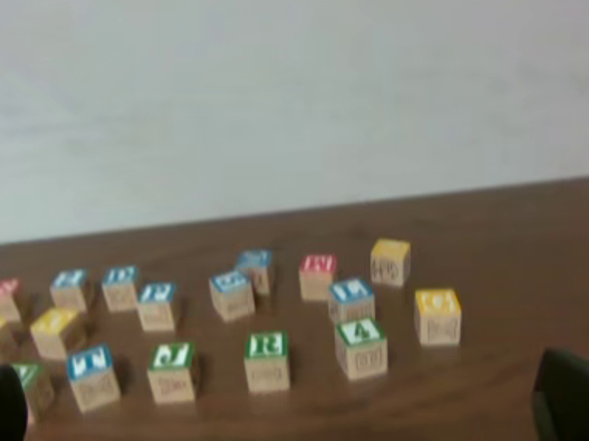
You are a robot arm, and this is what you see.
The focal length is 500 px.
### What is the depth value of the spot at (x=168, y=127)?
About 58.6 centimetres.

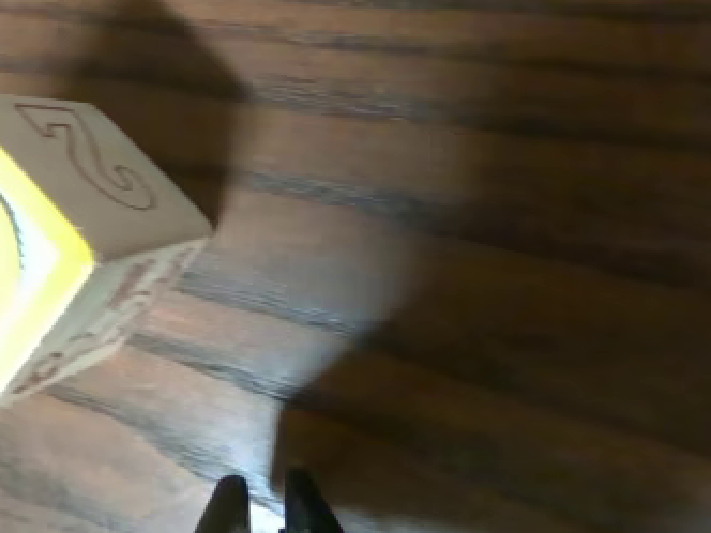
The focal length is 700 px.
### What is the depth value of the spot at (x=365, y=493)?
About 10.0 centimetres.

